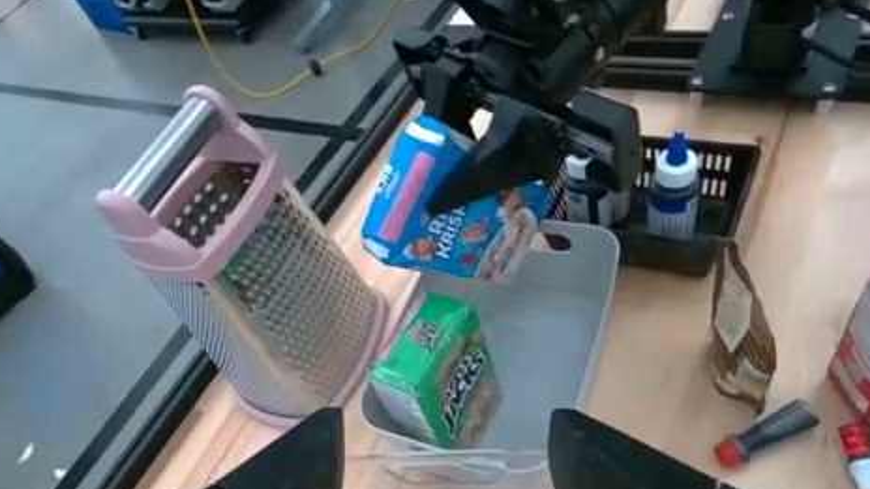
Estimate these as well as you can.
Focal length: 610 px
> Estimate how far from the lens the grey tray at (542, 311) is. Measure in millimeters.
In camera coordinates, the grey tray at (542, 311) has a depth of 505 millimeters.
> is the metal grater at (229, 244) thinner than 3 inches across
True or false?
False
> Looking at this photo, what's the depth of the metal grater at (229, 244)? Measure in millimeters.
In camera coordinates, the metal grater at (229, 244) has a depth of 390 millimeters.
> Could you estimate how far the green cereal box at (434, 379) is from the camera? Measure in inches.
The range from the camera to the green cereal box at (434, 379) is 14.7 inches.
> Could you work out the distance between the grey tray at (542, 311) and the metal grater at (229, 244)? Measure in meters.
The estimated distance from the metal grater at (229, 244) to the grey tray at (542, 311) is 0.259 meters.
